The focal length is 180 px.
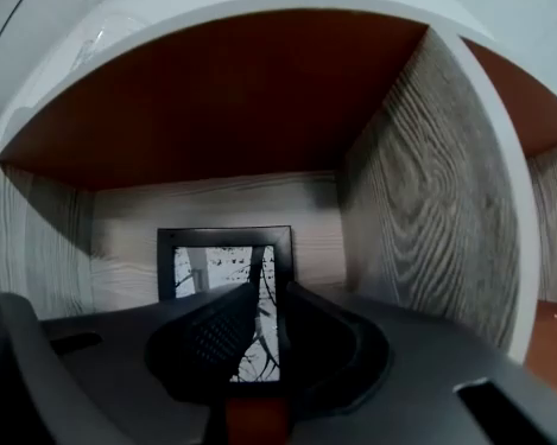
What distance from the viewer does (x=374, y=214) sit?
0.305 ft

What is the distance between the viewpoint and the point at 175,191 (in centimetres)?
16.0

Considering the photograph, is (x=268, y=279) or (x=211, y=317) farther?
(x=268, y=279)

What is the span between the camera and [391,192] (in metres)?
0.074

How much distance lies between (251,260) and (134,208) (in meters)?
0.141

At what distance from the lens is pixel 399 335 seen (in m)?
0.048

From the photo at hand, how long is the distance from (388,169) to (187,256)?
15.0 cm

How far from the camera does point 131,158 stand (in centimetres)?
9.9

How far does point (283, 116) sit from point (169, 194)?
143 millimetres

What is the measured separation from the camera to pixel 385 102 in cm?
6.1

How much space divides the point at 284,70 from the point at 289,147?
60 millimetres

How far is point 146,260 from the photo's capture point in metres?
0.157

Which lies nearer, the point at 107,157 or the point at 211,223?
the point at 107,157

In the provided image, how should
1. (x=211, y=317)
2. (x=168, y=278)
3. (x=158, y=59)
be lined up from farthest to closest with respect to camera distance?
(x=168, y=278) > (x=211, y=317) > (x=158, y=59)

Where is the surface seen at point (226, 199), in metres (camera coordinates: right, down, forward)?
(-0.047, -0.020, 0.158)

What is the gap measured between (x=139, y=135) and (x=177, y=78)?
2.01 inches

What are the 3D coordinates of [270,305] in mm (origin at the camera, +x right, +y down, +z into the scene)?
(-6, 66, 139)

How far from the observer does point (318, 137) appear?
95 mm

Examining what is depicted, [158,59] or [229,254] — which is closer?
[158,59]

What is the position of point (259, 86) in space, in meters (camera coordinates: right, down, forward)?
(-0.007, -0.050, 0.054)

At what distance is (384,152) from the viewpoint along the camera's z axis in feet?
0.240

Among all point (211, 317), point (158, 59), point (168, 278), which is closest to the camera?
point (158, 59)

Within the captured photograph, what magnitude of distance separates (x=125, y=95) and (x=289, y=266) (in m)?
0.143
